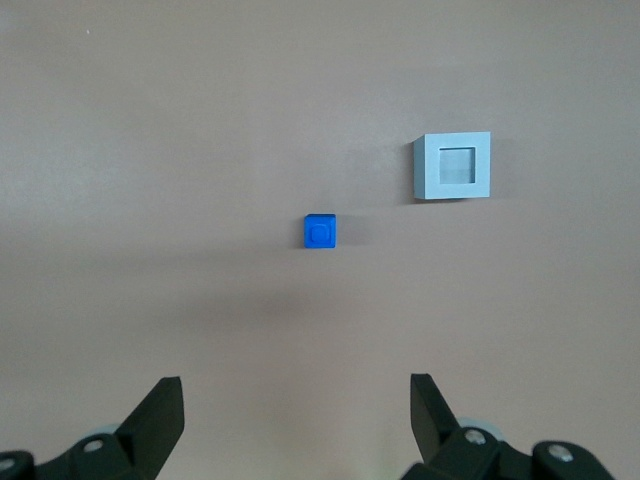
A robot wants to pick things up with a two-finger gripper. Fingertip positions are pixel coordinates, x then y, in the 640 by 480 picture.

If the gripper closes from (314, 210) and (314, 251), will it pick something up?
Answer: Yes

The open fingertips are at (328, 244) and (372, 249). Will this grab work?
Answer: No

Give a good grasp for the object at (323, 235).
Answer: [[299, 231], [342, 231]]

